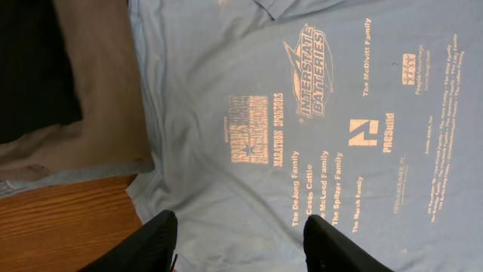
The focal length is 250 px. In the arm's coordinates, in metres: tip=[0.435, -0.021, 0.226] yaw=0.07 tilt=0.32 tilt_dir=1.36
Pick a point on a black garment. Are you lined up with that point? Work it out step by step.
Black garment: pixel (39, 103)
Spot straight below the gripper: (226, 135)
Offset right in the image ≈ -0.164 m
Offset up in the image ≈ 0.044 m
Image right, in the arm's axes = (cos(yaw), sin(yaw)) = (cos(0.07), sin(0.07)) = (0.998, 0.070)
Image up, in the arm's axes = (-sin(yaw), cos(yaw)) = (-0.070, 0.998)
Move = offset right × image right + offset up × image up = -0.164 × (0.998, 0.070) + 0.044 × (-0.070, 0.998) = (-0.167, 0.032) m
New position = tip + move = (0.435, -0.021) + (-0.167, 0.032) = (0.268, 0.011) m
Length of the move = √((-0.167)² + 0.032²) = 0.170 m
Lined up (within 0.02 m)? 0.170 ≥ 0.02, so no
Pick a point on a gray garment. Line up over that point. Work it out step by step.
Gray garment: pixel (344, 57)
Spot straight below the gripper: (226, 135)
Offset right in the image ≈ 0.155 m
Offset up in the image ≈ 0.103 m
Image right, in the arm's axes = (cos(yaw), sin(yaw)) = (cos(0.07), sin(0.07)) = (0.998, 0.070)
Image up, in the arm's axes = (-sin(yaw), cos(yaw)) = (-0.070, 0.998)
Move = offset right × image right + offset up × image up = 0.155 × (0.998, 0.070) + 0.103 × (-0.070, 0.998) = (0.147, 0.114) m
New position = tip + move = (0.435, -0.021) + (0.147, 0.114) = (0.582, 0.093) m
Length of the move = √(0.147² + 0.114²) = 0.186 m
Lined up before moving (within 0.02 m)? 0.186 ≥ 0.02, so no
